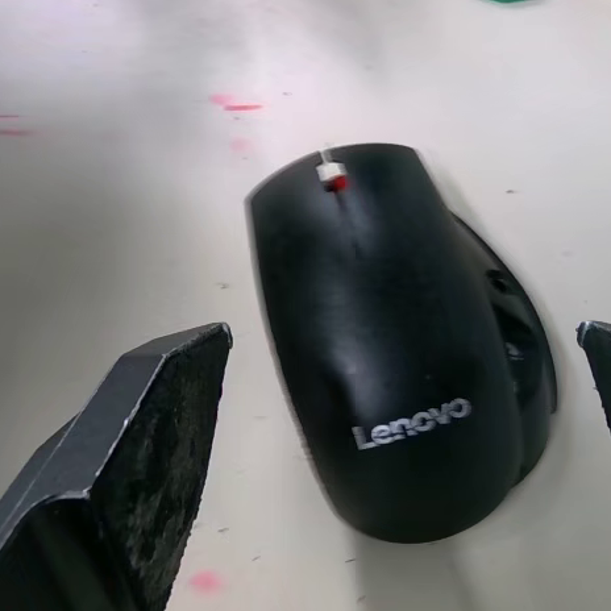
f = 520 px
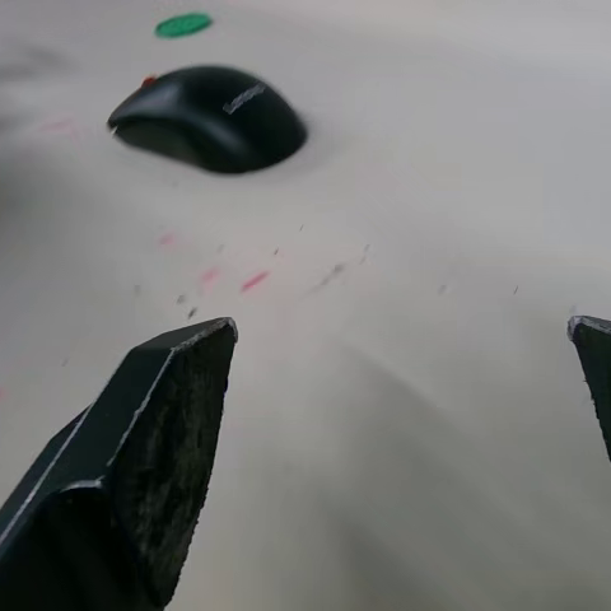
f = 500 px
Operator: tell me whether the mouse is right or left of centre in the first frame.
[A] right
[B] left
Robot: [A] right
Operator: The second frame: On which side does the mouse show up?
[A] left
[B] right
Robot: [A] left
